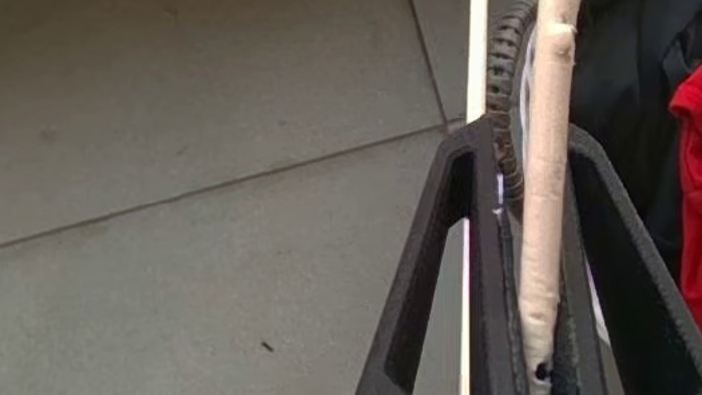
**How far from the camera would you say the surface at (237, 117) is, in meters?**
0.855

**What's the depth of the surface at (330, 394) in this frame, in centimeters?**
81.1

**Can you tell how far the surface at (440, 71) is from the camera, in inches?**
33.3

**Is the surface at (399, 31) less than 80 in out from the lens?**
Yes.

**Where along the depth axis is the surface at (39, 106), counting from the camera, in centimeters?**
87.1

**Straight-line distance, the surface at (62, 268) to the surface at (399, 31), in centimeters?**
39.2

